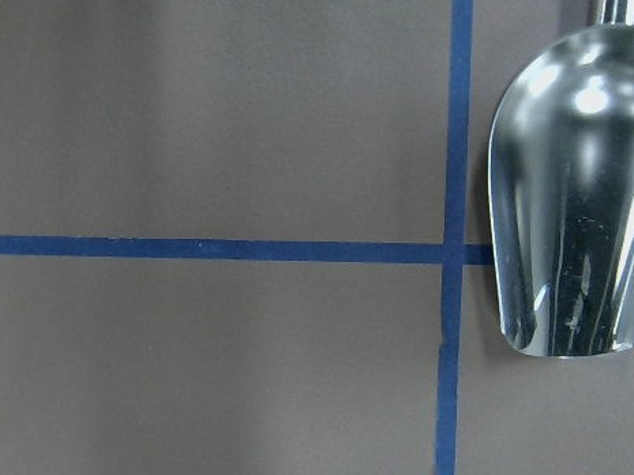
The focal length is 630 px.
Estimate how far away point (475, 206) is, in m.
0.31
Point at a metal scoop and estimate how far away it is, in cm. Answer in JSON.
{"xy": [596, 138], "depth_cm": 27.5}
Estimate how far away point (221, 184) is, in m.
0.32
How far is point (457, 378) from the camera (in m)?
0.31
